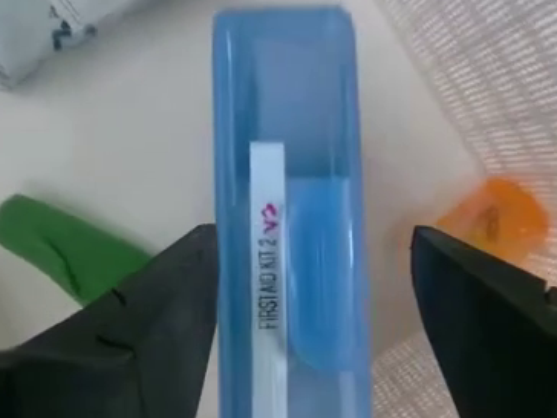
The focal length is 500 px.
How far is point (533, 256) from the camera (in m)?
0.259
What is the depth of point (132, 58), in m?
0.265
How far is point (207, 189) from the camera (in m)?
0.263
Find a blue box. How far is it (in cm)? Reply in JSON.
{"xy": [294, 377], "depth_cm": 12.1}
